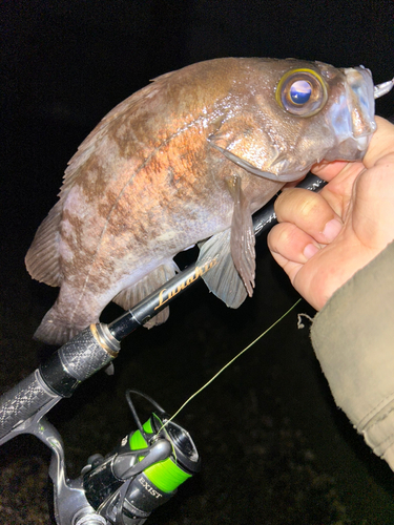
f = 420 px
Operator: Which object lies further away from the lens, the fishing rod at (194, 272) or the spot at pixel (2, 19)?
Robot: The spot at pixel (2, 19)
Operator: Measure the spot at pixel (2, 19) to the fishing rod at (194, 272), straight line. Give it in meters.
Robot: 0.291 meters
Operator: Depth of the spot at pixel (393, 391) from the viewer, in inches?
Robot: 7.7 inches
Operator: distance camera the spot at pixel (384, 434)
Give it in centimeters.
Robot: 19.4 centimeters
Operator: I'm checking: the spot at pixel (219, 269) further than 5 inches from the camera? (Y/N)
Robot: Y
